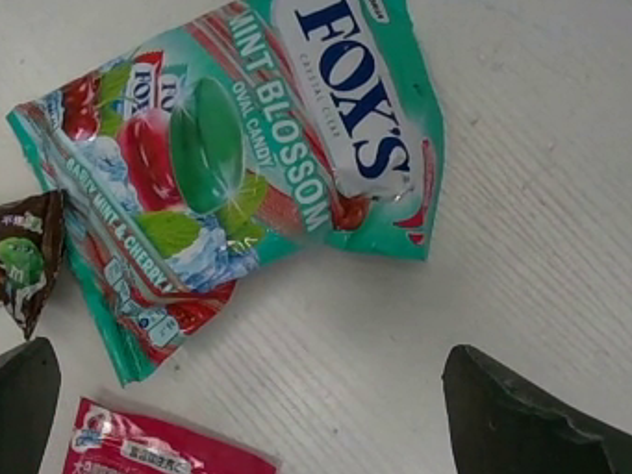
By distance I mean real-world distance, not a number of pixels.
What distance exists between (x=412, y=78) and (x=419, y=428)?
137mm

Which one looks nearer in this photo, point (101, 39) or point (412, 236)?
point (412, 236)

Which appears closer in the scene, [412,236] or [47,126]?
[412,236]

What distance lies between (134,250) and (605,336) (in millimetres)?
180

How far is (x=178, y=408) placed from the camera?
0.309m

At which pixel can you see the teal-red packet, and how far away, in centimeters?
(243, 141), 25.9 centimeters

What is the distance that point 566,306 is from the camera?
28.2cm

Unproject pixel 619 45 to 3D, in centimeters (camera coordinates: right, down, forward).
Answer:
(11.3, -7.1, 28.1)

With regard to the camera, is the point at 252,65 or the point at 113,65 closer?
the point at 252,65

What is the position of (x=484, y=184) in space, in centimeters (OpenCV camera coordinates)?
(6.5, -2.0, 28.8)

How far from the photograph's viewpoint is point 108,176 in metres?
0.274

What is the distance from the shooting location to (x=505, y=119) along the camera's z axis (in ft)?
0.943

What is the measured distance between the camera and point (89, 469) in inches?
11.93

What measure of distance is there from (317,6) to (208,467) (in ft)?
0.625

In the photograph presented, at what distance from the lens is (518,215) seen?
0.286 m

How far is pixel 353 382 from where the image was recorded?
29.6 centimetres

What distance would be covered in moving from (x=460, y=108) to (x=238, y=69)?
0.088 metres

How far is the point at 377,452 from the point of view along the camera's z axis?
0.964 ft
